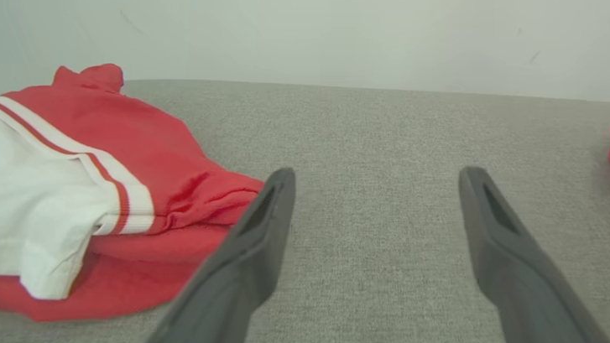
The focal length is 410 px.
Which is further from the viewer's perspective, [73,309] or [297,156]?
[297,156]

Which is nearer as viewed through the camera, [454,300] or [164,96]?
[454,300]

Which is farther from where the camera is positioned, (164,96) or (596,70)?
(596,70)

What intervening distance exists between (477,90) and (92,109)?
535 millimetres

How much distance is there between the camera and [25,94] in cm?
29.1

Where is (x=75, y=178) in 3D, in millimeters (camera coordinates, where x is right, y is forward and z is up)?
(-118, 229, -4)

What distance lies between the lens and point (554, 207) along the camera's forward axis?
25.6cm

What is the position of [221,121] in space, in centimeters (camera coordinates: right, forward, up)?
(-7.5, 38.8, 4.6)

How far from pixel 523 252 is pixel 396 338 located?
5.48 inches

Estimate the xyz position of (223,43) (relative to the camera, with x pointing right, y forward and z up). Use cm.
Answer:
(-11.8, 63.0, 19.2)

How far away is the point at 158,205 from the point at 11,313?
9.5cm

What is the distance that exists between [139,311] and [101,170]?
0.257ft

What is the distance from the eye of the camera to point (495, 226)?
0.080m

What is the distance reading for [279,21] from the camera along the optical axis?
1.974ft

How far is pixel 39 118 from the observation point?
0.924 feet

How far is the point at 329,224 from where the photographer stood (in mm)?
257

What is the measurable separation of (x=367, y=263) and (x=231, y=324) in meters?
0.165

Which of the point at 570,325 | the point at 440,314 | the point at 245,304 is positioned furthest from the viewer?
the point at 440,314

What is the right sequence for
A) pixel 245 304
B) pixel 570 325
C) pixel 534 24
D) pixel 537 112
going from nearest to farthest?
1. pixel 570 325
2. pixel 245 304
3. pixel 537 112
4. pixel 534 24

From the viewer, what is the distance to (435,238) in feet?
0.789

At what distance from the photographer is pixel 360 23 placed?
58.9 centimetres

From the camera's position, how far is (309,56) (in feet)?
2.048

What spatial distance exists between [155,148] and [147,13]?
43.0 centimetres
